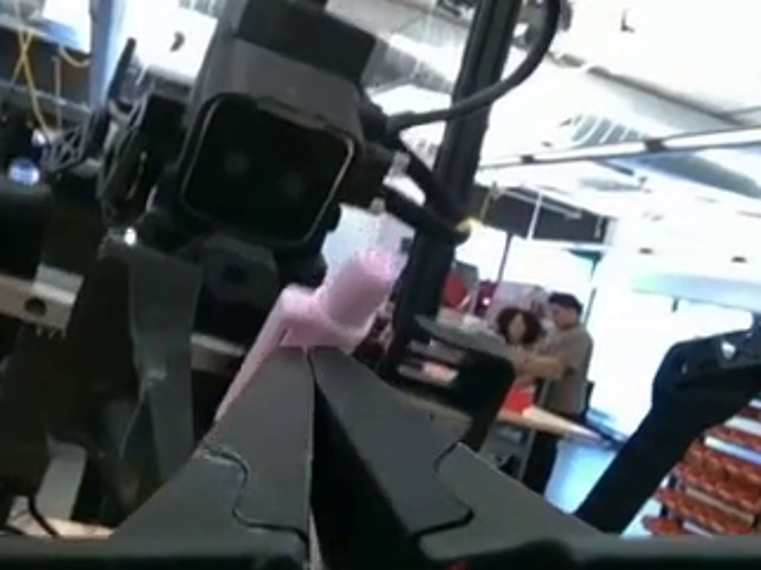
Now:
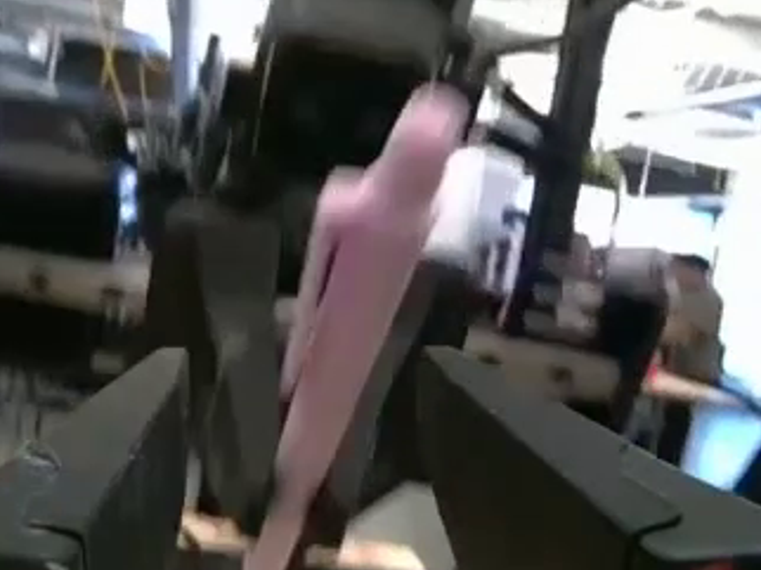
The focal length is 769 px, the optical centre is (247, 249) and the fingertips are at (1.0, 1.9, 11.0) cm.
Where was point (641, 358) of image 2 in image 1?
[492, 408]
